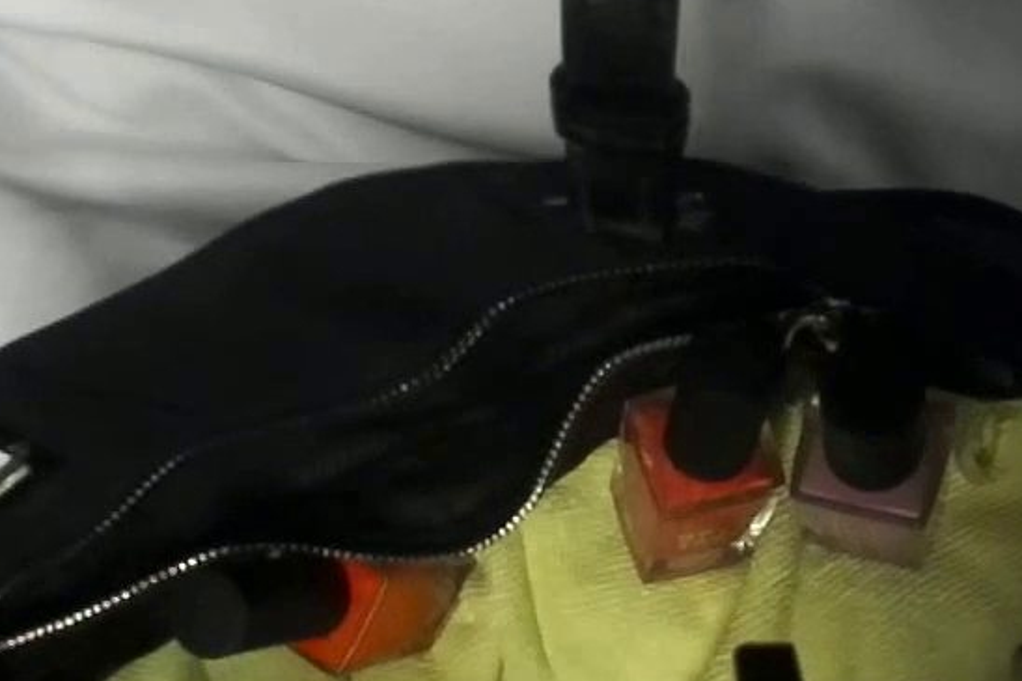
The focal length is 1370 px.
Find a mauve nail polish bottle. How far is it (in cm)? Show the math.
Location: (868, 476)
Opposite edges: (805, 429), (946, 462)
Size in pixels = sqrt((946 - 805)^2 + (462 - 429)^2) = 145 px
Actual size ≈ 2.7 cm
Distance = focal length * actual size / size in pixels = 1370 * 2.7 / 145 = 25.5 cm
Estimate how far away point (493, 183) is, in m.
0.203
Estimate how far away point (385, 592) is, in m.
0.267
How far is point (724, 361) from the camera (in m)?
0.237
